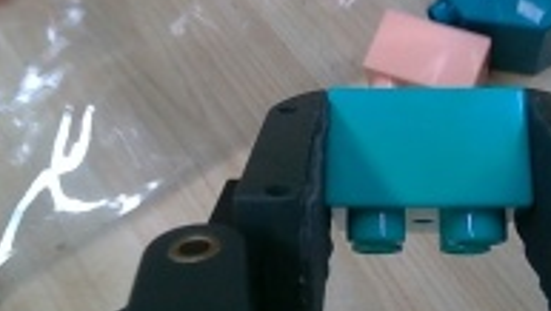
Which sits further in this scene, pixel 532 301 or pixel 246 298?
pixel 532 301

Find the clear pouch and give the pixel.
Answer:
[201,12]

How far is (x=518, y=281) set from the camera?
0.562 ft

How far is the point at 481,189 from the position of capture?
0.298ft

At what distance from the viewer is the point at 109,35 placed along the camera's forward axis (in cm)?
23.5

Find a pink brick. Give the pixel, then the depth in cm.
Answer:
[426,55], 16.5 cm

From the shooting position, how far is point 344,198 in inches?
3.71

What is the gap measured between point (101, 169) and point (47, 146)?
0.076ft

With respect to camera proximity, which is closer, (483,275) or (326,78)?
(483,275)

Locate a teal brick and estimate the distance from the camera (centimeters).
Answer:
(426, 144), 9.4 centimeters

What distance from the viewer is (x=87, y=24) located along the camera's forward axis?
0.24 m

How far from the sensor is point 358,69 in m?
0.20

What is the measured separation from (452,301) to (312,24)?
102 mm

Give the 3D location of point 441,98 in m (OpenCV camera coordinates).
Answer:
(0.027, -0.009, 0.097)

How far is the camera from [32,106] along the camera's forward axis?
0.23 m

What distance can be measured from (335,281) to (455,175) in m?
0.10

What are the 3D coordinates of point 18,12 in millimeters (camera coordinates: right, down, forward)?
(-96, -55, 250)

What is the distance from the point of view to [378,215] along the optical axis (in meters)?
0.09

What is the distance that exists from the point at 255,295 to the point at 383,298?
0.11 m

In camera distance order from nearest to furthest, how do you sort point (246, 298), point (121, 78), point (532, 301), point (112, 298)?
1. point (246, 298)
2. point (532, 301)
3. point (112, 298)
4. point (121, 78)
